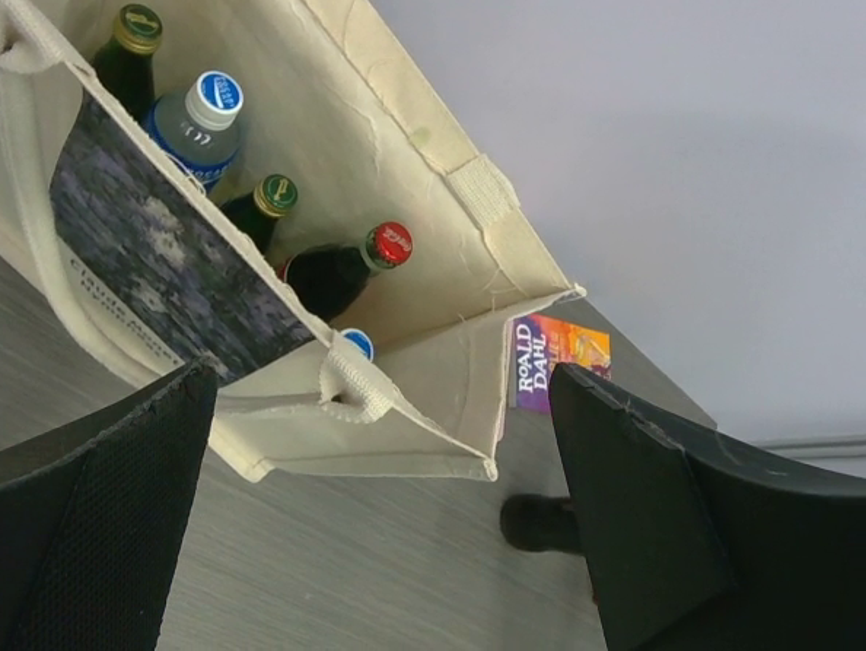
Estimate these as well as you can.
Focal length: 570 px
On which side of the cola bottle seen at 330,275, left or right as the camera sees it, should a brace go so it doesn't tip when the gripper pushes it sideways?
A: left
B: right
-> A
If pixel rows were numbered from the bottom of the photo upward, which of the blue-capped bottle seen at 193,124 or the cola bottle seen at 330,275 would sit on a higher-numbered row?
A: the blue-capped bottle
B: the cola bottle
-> A
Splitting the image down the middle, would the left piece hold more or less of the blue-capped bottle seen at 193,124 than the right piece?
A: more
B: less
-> A
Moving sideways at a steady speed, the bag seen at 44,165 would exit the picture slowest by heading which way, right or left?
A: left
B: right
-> B
